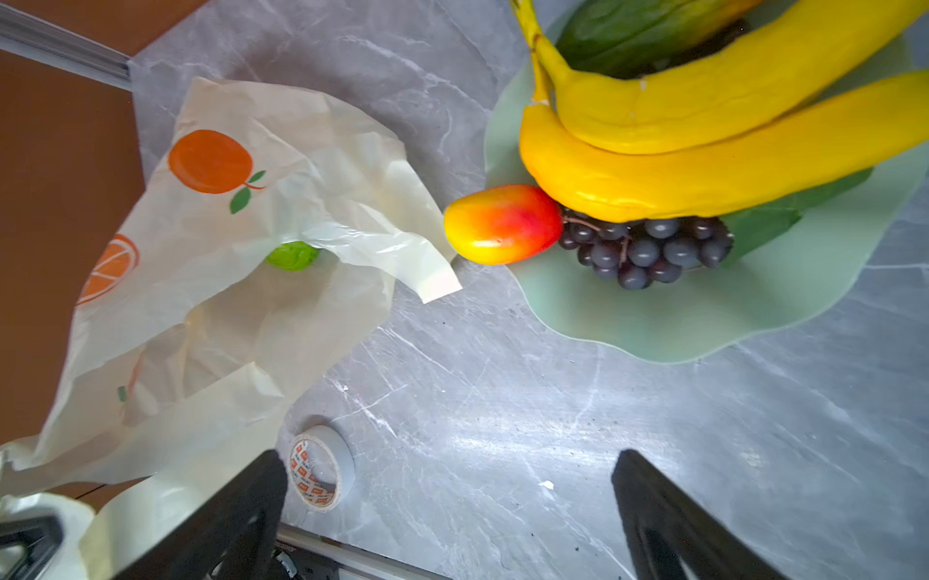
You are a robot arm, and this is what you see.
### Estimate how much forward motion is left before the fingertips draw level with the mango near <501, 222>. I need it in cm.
14.3cm ahead.

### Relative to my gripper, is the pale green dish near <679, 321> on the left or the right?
Confirmed: right.

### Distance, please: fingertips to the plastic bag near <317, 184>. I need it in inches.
9.9in in a straight line.

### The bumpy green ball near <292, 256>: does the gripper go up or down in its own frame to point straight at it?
You'd move down.

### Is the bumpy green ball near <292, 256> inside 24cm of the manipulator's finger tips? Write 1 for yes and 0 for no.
0

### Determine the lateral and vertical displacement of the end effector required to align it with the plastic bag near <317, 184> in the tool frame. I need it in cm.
In gripper coordinates, pointing the fingers straight at the plastic bag near <317, 184> calls for a shift of 11.9cm left and 3.5cm up.

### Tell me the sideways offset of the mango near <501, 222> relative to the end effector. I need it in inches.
Close to 1.1in right.

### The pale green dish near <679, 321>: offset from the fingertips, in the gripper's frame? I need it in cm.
Move the gripper 14.8cm right, 3.0cm down and 12.3cm forward.

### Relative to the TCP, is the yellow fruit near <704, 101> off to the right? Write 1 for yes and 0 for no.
1

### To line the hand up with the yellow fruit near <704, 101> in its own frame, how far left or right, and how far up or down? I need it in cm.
Aligning the claw with the yellow fruit near <704, 101> in gripper coordinates takes 10.6cm right and 9.1cm up.

